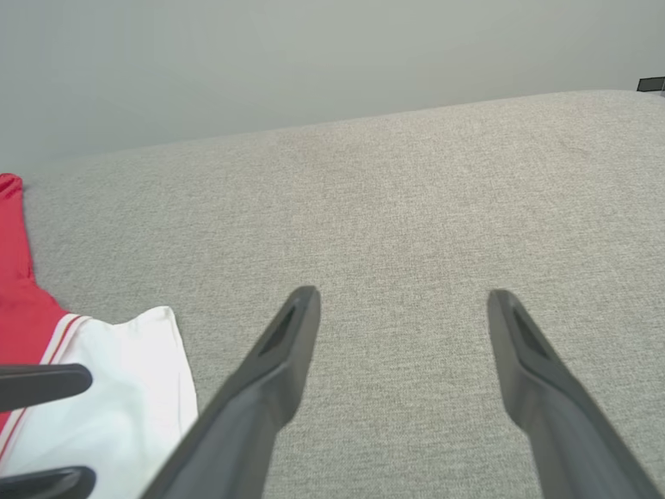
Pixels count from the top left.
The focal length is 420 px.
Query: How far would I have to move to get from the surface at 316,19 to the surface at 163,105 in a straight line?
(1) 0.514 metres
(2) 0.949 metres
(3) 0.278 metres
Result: 3
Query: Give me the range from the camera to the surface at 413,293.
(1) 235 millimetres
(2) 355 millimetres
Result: 1
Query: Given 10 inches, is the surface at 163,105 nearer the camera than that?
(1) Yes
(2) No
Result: 2
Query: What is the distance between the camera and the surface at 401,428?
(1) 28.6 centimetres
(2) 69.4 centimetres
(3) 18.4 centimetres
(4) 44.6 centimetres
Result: 3
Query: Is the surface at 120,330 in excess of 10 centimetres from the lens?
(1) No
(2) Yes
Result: 2
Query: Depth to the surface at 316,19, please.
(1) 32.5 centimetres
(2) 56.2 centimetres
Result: 2
